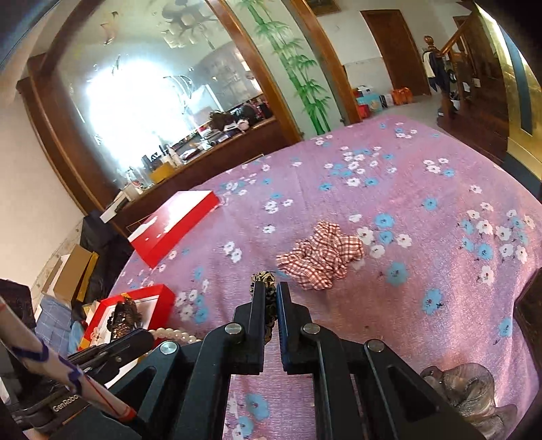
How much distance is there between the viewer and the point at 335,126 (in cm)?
78.6

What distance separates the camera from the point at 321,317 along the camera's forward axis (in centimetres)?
17.9

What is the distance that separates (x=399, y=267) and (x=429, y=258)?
3.5cm

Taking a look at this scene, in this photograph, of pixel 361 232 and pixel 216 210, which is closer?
pixel 361 232

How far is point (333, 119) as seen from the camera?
767mm

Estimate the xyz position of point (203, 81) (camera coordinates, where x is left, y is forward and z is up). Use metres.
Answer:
(0.276, 0.689, 0.657)

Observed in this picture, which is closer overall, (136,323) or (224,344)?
(224,344)

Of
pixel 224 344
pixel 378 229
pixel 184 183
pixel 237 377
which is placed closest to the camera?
pixel 224 344

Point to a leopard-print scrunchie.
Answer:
(266, 281)

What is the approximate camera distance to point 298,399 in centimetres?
12.8

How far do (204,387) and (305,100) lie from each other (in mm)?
919

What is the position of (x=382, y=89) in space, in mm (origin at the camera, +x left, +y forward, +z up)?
(-2193, 2791, 2754)

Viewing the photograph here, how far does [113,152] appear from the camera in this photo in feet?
3.223

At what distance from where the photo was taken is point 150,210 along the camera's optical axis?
0.935 metres

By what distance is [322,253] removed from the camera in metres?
0.194

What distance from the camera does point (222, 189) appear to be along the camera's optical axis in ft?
1.826

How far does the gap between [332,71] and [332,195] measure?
55.0 cm

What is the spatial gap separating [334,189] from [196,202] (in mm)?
320
